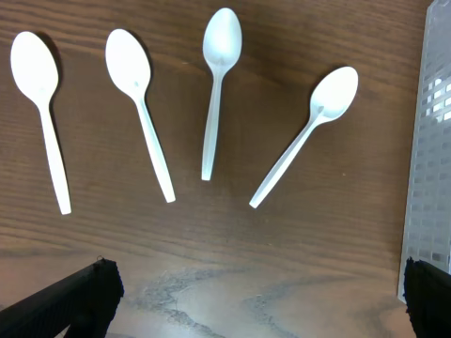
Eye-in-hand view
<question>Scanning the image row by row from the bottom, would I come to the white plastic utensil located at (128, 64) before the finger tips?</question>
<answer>No.</answer>
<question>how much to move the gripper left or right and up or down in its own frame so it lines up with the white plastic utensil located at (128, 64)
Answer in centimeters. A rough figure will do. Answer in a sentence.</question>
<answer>It's 12 cm to the left and 4 cm up in the gripper's frame.</answer>
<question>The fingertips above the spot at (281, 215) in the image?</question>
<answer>No.</answer>
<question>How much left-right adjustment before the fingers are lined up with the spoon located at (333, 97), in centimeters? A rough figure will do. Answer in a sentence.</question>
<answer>Measured sideways from the fingers, the position of the spoon located at (333, 97) is 7 cm to the right.</answer>
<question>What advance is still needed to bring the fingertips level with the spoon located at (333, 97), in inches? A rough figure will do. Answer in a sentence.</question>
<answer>The fingertips would draw level with the spoon located at (333, 97) after a forward move of 9 in.</answer>
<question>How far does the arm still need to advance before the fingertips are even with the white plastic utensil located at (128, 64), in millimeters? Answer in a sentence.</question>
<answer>Along the tool axis, the white plastic utensil located at (128, 64) sits beyond the tool tip by 234 mm.</answer>
